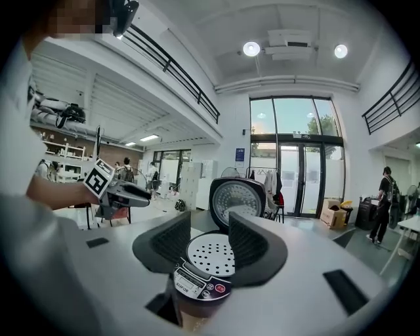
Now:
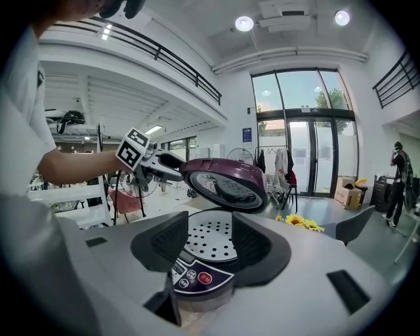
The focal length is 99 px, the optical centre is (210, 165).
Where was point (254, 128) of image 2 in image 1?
[247, 149]
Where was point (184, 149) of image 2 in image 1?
[176, 161]
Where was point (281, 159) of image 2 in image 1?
[271, 181]
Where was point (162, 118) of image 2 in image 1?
[160, 128]
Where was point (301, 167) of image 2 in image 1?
[289, 189]
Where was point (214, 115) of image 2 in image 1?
[211, 133]
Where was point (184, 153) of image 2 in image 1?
[176, 165]
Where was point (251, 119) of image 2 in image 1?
[245, 140]
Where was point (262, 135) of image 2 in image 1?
[253, 155]
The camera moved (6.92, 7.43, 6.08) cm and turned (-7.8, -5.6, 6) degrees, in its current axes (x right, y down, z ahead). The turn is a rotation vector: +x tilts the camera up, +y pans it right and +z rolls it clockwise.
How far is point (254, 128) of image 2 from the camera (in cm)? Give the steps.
In image 1: (247, 149)
Lens distortion: small
Without the rotation = (247, 149) rotated by (7.8, 5.6, -6) degrees = (257, 129)
Shift in x = 257 - 254 = 3 px, too small to triangulate
Depth by eye ~ 289.8 cm
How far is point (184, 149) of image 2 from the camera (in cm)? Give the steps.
In image 1: (176, 161)
Lens distortion: small
Without the rotation = (176, 161) rotated by (7.8, 5.6, -6) degrees = (185, 151)
Shift in y = 151 - 149 = 2 px, too small to triangulate
Depth by eye ~ 482.7 cm
